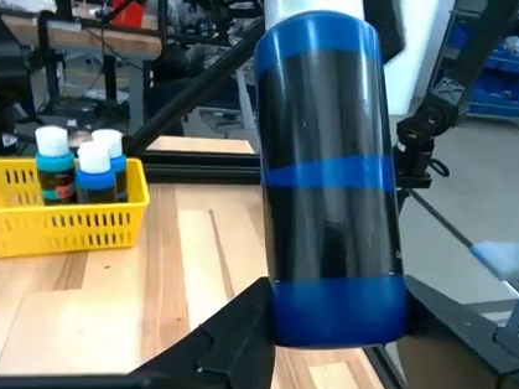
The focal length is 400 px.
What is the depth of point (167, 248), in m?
0.431
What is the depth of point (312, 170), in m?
0.089
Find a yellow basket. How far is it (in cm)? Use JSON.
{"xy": [20, 227], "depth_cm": 35.6}
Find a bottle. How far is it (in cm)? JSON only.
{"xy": [97, 191], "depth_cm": 38.1}
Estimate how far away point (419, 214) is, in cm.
267.6
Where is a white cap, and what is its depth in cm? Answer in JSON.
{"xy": [50, 135], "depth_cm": 38.2}
